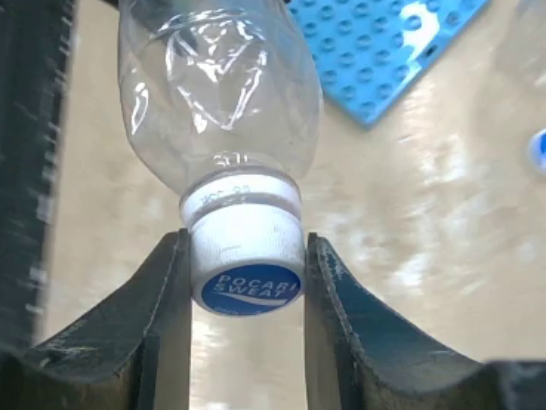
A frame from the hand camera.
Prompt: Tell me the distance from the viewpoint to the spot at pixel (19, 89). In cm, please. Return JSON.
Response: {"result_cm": 40.9}

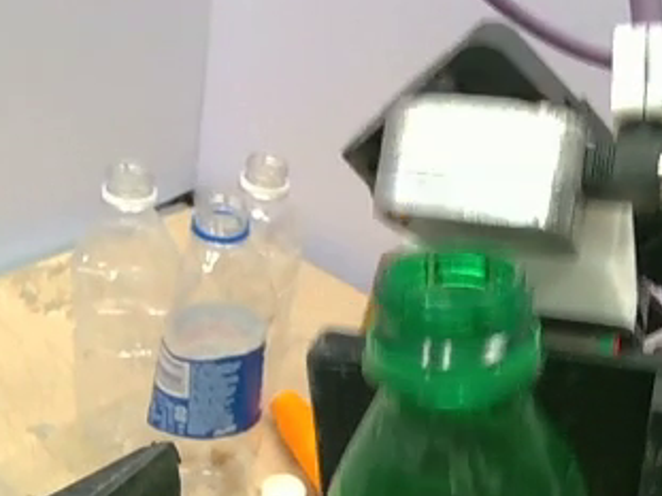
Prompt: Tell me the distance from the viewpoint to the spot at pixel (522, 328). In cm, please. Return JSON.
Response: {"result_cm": 13.5}

